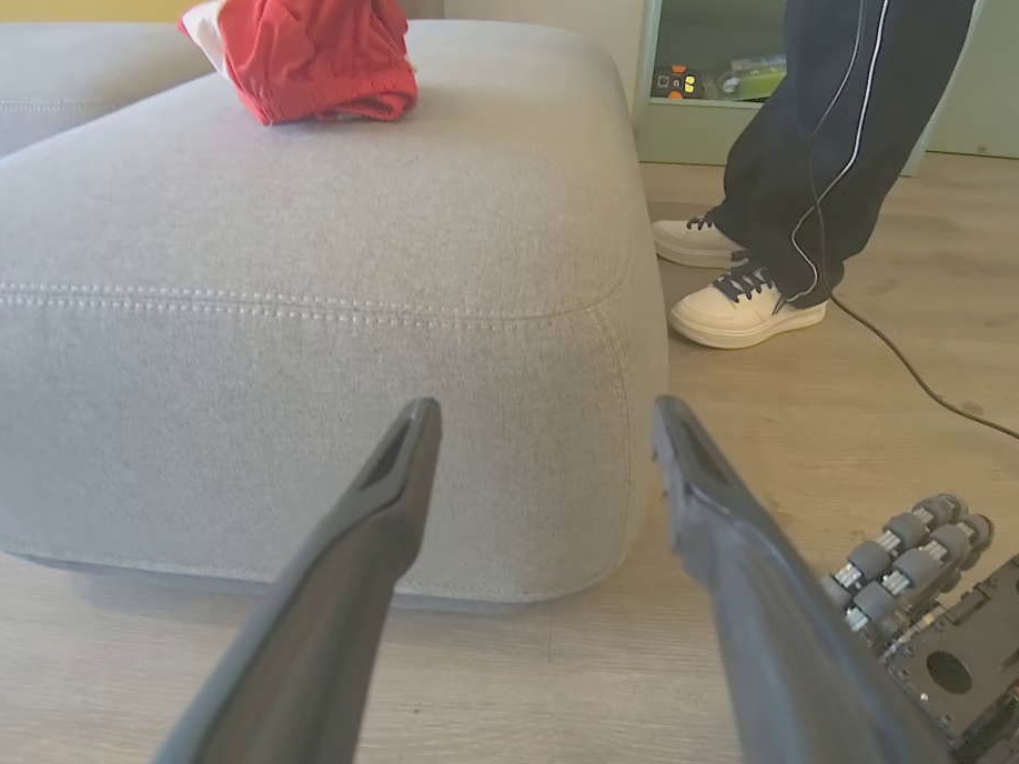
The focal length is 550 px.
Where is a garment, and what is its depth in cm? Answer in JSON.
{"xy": [301, 34], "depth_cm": 36.7}
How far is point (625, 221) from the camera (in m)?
0.39
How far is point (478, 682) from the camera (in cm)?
44.9
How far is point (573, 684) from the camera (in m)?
0.45
